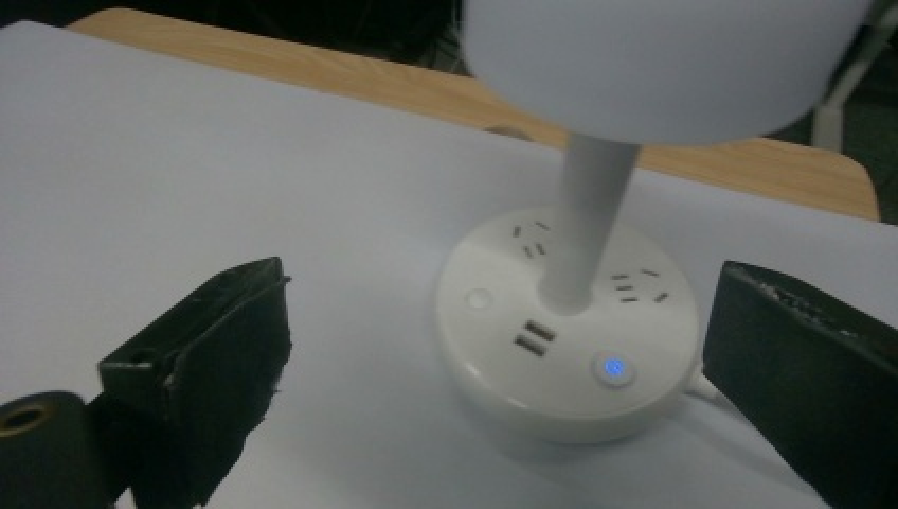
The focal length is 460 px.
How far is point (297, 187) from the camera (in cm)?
30.8
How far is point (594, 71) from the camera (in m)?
0.097
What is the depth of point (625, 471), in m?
0.190
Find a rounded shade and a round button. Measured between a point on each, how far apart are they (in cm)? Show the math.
Rounded shade: pixel (644, 71), depth: about 9.4 cm
Round button: pixel (613, 365), depth: about 18.7 cm
Offset in the image plane: about 8.7 cm
Depth offset = 18.7 - 9.4 = 9.3 cm
Distance = sqrt(offset in the image plane^2 + depth offset^2) = sqrt(8.7^2 + 9.3^2) = 12.7 cm
